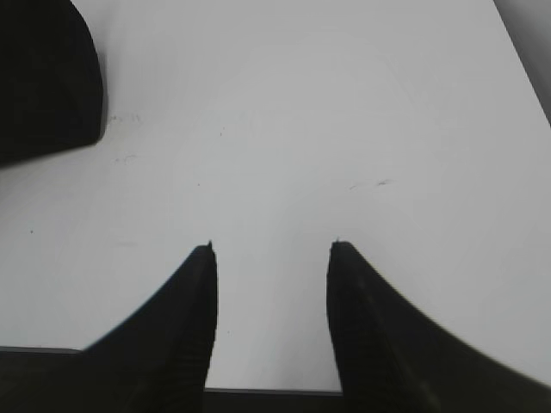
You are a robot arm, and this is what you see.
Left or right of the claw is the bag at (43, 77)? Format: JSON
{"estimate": "left"}
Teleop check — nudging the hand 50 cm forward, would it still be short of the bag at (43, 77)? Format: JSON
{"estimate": false}
